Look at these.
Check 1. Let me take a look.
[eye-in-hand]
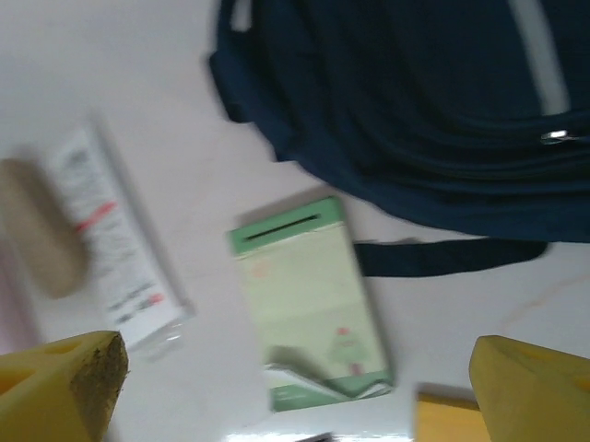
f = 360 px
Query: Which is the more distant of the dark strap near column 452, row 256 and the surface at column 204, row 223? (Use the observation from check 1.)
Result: The surface at column 204, row 223.
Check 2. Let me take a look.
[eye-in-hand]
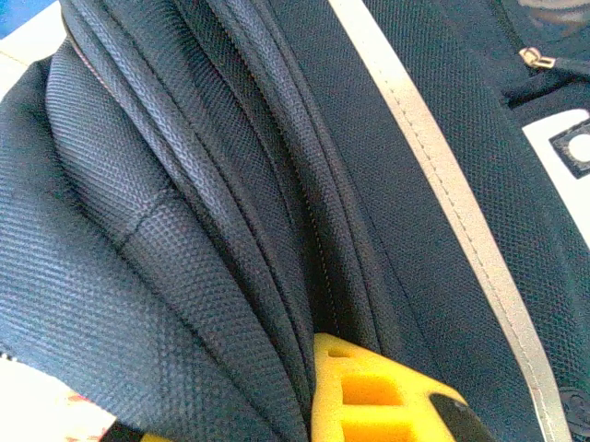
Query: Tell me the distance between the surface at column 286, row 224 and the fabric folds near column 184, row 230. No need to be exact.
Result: Straight line: 27 millimeters.
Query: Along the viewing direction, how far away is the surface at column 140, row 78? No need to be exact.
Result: 69 millimeters.
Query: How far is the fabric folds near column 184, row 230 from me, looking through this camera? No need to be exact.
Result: It's 64 millimeters away.
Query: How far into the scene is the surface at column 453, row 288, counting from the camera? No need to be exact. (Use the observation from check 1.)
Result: Roughly 253 millimeters from the viewpoint.
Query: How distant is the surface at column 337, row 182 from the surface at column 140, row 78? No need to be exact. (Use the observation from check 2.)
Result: They're about 49 millimeters apart.
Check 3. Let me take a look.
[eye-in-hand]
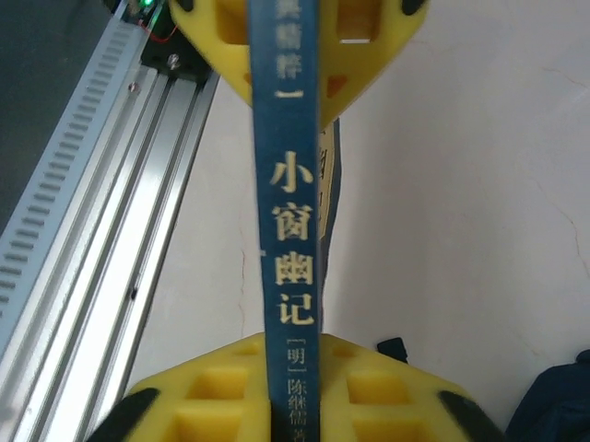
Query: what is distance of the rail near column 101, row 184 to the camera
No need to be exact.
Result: Its depth is about 325 millimeters.
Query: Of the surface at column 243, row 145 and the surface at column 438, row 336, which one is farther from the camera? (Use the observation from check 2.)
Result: That's the surface at column 438, row 336.
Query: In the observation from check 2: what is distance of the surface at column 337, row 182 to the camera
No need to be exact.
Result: Depth: 91 millimeters.
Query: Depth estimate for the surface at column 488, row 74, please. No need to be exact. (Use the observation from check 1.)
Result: Approximately 177 millimeters.
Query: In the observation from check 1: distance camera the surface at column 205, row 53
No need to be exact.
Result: The depth is 321 millimeters.
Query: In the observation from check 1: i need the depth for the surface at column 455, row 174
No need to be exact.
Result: It's about 181 millimeters away.
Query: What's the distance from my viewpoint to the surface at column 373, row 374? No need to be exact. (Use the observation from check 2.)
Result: Around 70 millimeters.
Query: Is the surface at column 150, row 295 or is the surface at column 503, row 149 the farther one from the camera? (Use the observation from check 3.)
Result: The surface at column 503, row 149 is further.
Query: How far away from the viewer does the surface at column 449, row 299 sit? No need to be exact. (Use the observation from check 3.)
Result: It's about 338 millimeters away.
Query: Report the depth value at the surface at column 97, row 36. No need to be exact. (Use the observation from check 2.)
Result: I'd say 72 millimeters.
